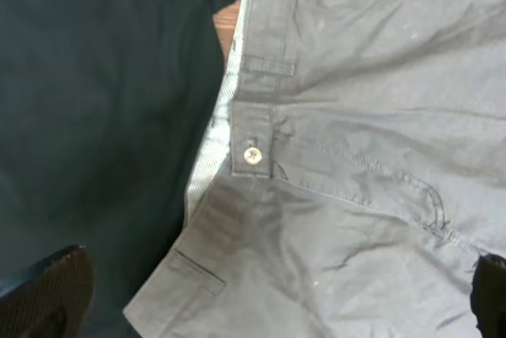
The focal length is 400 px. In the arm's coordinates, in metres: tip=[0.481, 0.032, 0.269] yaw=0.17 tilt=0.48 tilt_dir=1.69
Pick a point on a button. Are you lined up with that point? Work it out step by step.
Button: pixel (252, 155)
Spot straight below the gripper: (275, 172)
Error right in the image: about -0.023 m
Error up in the image: about 0.016 m
Image right, in the arm's axes = (cos(yaw), sin(yaw)) = (cos(0.17), sin(0.17)) = (0.986, 0.169)
Image up, in the arm's axes = (-sin(yaw), cos(yaw)) = (-0.169, 0.986)
Move = error right * image right + error up * image up = -0.023 * (0.986, 0.169) + 0.016 * (-0.169, 0.986) = (-0.025, 0.012) m
Target = tip + move = (0.481, 0.032) + (-0.025, 0.012) = (0.456, 0.044) m
Distance to move = sqrt((-0.025)^2 + 0.012^2) = 0.028 m
Lined up (within 0.02 m)? 0.028 >= 0.02, so no
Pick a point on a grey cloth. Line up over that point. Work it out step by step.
Grey cloth: pixel (451, 102)
Spot straight below the gripper: (275, 172)
Error right in the image: about 0.165 m
Error up in the image: about 0.066 m
Image right, in the arm's axes = (cos(yaw), sin(yaw)) = (cos(0.17), sin(0.17)) = (0.986, 0.169)
Image up, in the arm's axes = (-sin(yaw), cos(yaw)) = (-0.169, 0.986)
Move = error right * image right + error up * image up = 0.165 * (0.986, 0.169) + 0.066 * (-0.169, 0.986) = (0.152, 0.093) m
Target = tip + move = (0.481, 0.032) + (0.152, 0.093) = (0.633, 0.125) m
Distance to move = sqrt(0.152^2 + 0.093^2) = 0.178 m
Lined up before moving (within 0.02 m)? 0.178 >= 0.02, so no
